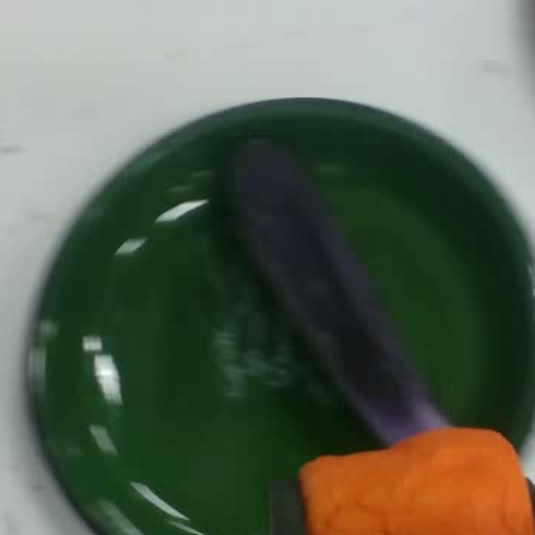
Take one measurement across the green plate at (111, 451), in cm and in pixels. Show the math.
Actual size ≈ 21.4 cm
Opposite edges: (28, 400), (522, 227)
Apparent size = sqrt((522 - 28)^2 + (400 - 227)^2) = 523 px
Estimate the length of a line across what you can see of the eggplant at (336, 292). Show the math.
Actual size ≈ 3.6 cm
Opposite edges: (290, 321), (367, 274)
Apparent size = sqrt((367 - 290)^2 + (321 - 274)^2) = 90 px
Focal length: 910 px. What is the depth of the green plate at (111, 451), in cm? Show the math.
Distance = focal length * actual size / apparent size = 910 * 21.4 / 523 = 37.2 cm
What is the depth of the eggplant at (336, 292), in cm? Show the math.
Distance = focal length * actual size / apparent size = 910 * 3.6 / 90 = 36.4 cm
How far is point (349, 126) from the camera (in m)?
0.40
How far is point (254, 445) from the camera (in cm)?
38.3
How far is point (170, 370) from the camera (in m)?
0.40
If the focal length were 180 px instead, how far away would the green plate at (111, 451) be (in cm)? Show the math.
Distance = focal length * actual size / apparent size = 180 * 21.4 / 523 = 7.4 cm
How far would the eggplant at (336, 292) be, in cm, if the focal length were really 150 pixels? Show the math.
Distance = focal length * actual size / apparent size = 150 * 3.6 / 90 = 6.0 cm
